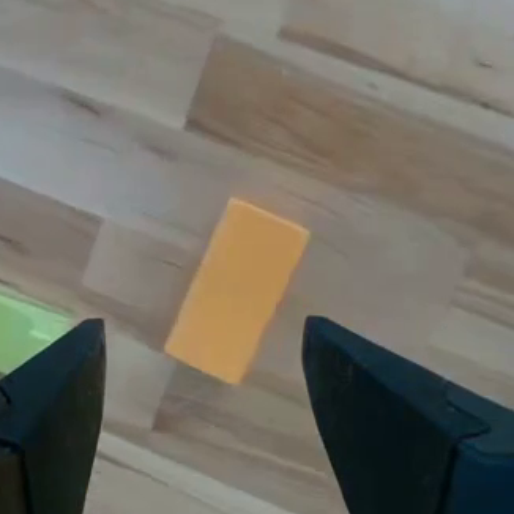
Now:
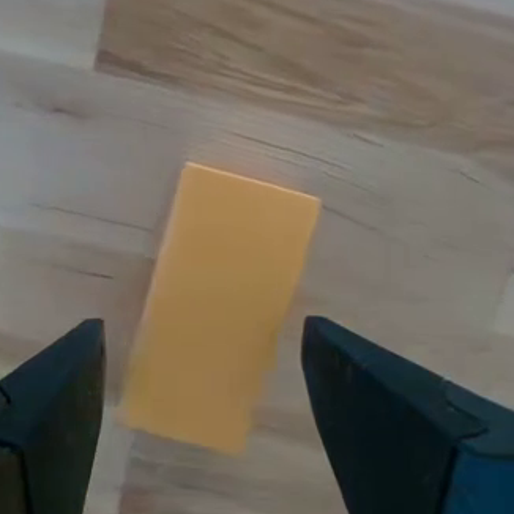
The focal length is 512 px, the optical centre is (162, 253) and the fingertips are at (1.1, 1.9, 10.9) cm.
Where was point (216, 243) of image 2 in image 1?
[242, 249]
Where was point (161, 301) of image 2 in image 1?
[202, 285]
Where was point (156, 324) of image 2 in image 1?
[196, 299]
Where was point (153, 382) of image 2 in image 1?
[190, 329]
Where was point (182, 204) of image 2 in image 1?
[223, 223]
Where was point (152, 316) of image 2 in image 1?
[194, 294]
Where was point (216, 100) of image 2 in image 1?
[260, 159]
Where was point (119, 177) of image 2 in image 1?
[188, 200]
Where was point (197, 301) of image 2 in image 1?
[225, 284]
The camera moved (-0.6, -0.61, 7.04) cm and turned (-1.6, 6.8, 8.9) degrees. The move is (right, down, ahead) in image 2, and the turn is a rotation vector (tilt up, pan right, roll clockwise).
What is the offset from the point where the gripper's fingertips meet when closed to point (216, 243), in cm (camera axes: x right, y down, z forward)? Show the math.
In image 1: (242, 249)
Lens distortion: small
Without the rotation = (242, 249) rotated by (1.6, -6.8, -8.9) degrees = (178, 227)
Parallax in x = 178 - 216 = -38 px
Pixels from centre = 178 - 162 = 16 px
Depth = (focal length · move right - pixels from centre · move ahead) / parallax = (512 · (-0.6) - 16 · 7.04) / (-38) = (-307.2 - 112.64) / (-38) = -419.84 / (-38) = 11.0 cm
Right of the camera = (x - centre x) · depth / focal length = (216 - 162) · 11.0 / 512 = 1.2 cm
Down from the camera = (y - centre y) · depth / focal length = (243 - 253) · 11.0 / 512 = -0.2 cm
Offset = (right, down, depth) - fingertips = (1.2, -0.2, 11.0) - (1.1, 1.9, 10.9) = (0.1, -2.1, 0.1) cm
Is that point where the fingertips would close? no
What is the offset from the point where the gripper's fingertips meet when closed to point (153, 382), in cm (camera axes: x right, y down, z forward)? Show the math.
In image 1: (190, 329)
Lens distortion: small
Without the rotation = (190, 329) rotated by (1.6, -6.8, -8.9) degrees = (140, 314)
Parallax in y = 314 - 382 = -68 px
Pixels from centre = 314 - 253 = 61 px
Depth = (focal length · move down - pixels from centre · move ahead) / parallax = (512 · (-0.61) - 61 · 7.04) / (-68) = (-312.32 - 429.44) / (-68) = -741.76 / (-68) = 10.9 cm
Right of the camera = (x - centre x) · depth / focal length = (153 - 162) · 10.9 / 512 = -0.2 cm
Down from the camera = (y - centre y) · depth / focal length = (382 - 253) · 10.9 / 512 = 2.7 cm
Offset = (right, down, depth) - fingertips = (-0.2, 2.7, 10.9) - (1.1, 1.9, 10.9) = (-1.3, 0.8, 0.0) cm
Is that point where the fingertips would close? yes
